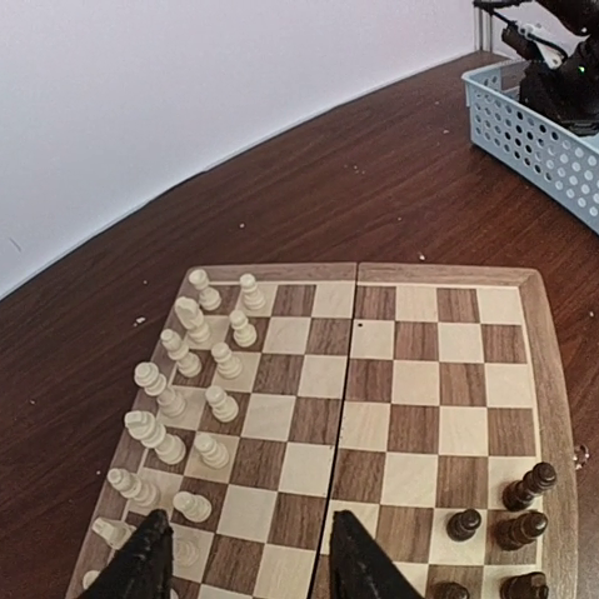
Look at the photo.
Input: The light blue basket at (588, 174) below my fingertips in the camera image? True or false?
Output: false
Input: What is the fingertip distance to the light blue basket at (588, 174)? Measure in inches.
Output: roughly 15.0 in
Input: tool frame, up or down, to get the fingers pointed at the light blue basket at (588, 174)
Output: up
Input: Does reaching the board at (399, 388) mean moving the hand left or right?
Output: right
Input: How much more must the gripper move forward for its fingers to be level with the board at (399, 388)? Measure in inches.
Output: roughly 5.5 in
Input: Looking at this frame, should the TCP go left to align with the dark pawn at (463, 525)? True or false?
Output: false
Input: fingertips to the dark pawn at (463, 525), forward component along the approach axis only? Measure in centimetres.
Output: roughly 4.6 cm
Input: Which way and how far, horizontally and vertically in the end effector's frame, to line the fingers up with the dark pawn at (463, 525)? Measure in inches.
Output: right 3.9 in, down 2.8 in
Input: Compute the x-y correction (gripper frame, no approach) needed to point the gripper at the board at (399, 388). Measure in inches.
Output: right 3.5 in, down 2.1 in
